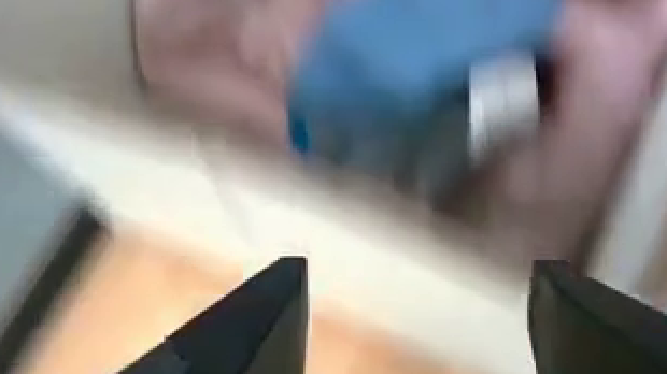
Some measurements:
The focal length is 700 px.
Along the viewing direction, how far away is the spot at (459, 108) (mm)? 300 millimeters
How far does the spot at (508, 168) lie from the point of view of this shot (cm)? 29.3 centimeters
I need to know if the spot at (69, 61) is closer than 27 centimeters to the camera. No
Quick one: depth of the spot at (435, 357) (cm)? 36.8 centimeters
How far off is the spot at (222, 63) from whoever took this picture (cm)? 40.5 centimeters
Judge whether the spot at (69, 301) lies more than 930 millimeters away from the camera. No
